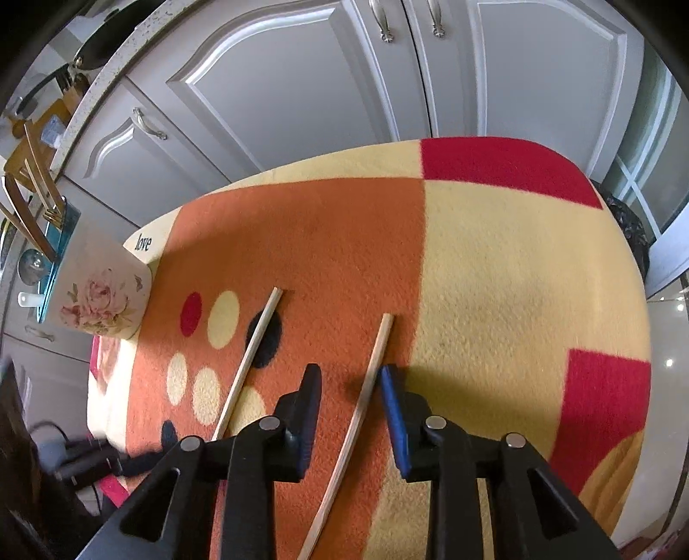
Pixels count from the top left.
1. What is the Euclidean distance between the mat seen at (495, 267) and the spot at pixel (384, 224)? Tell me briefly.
Looks like 6.9 cm.
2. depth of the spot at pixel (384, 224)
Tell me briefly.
Estimated at 15.2 cm.
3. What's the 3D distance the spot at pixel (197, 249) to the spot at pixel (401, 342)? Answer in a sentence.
My estimate is 19.3 cm.
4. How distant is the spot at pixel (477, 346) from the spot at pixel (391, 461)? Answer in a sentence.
The distance is about 6.9 cm.
